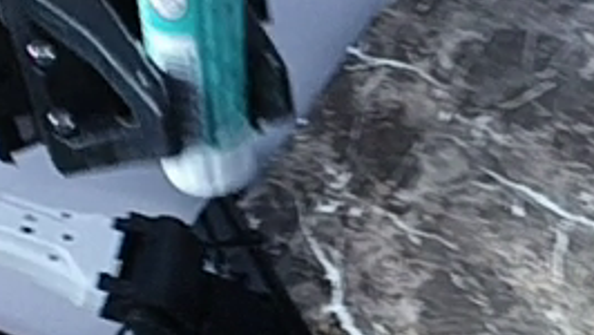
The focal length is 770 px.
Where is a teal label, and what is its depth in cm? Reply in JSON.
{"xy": [190, 3], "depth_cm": 15.3}
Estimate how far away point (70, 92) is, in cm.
19.8
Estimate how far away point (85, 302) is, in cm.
48.7
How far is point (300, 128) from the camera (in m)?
0.73
